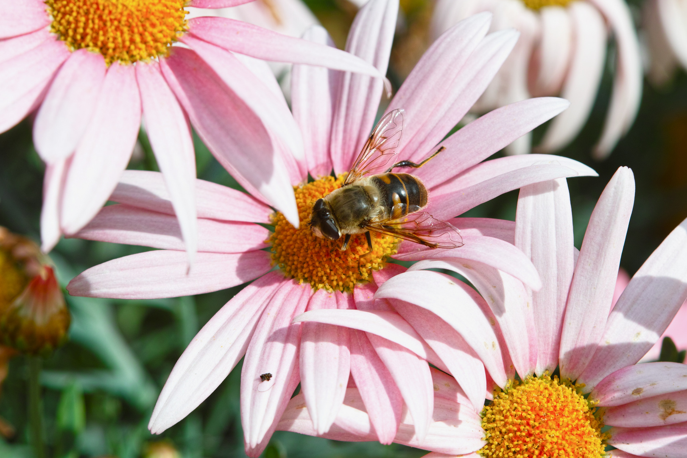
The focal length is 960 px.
(1) From this vantage point, how far off is the pink petal near column 596, row 274?
Solution: ~10.5 cm
(2) Straight-line distance, the pink petal near column 596, row 274 to pixel column 99, row 16?
Solution: ~6.2 cm
(3) Say the depth of pixel column 478, row 330.
Solution: ~10.0 cm
